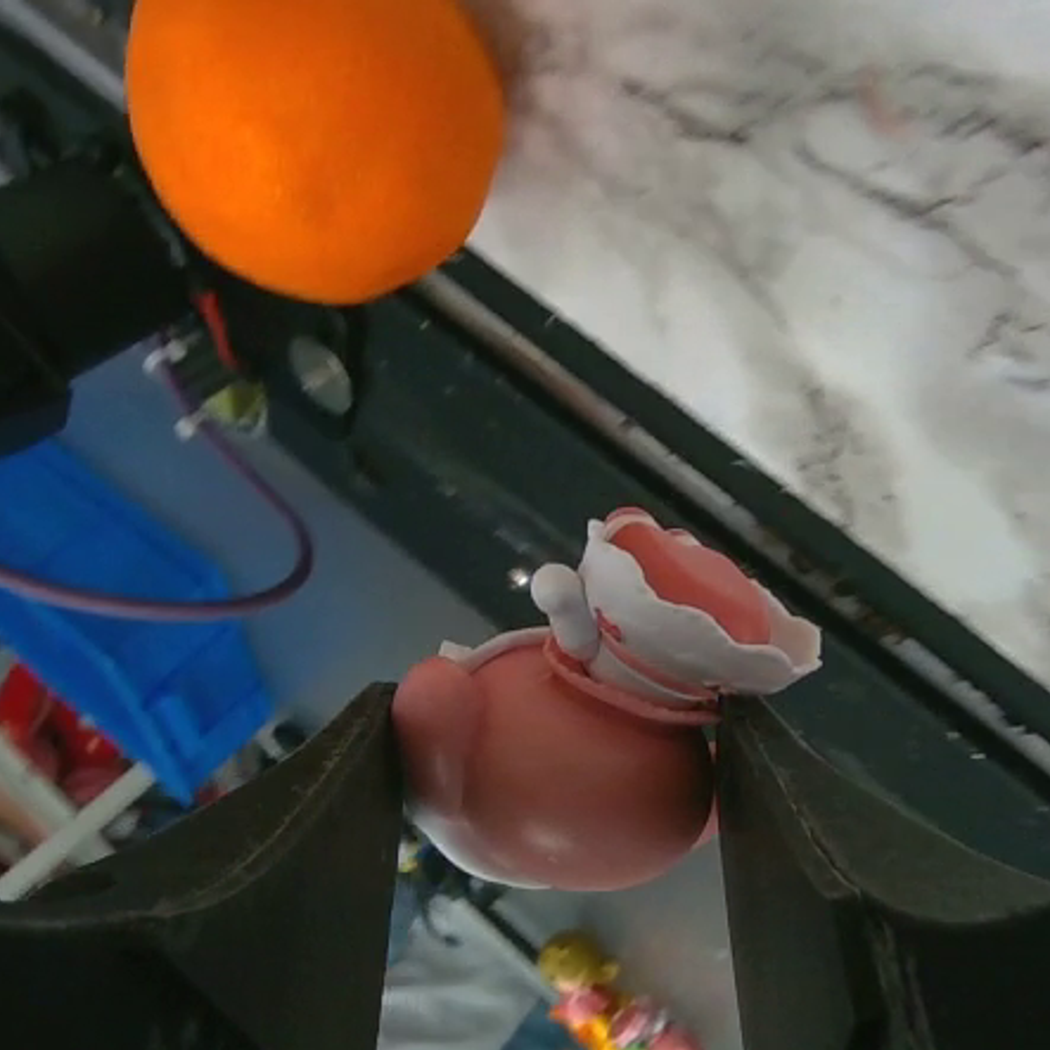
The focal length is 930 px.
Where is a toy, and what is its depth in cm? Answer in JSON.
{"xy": [553, 745], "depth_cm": 13.1}
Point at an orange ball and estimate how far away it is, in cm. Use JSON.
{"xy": [321, 136], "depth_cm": 17.0}
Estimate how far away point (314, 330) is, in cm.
31.5
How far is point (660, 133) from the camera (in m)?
0.194
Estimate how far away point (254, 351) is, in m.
0.352
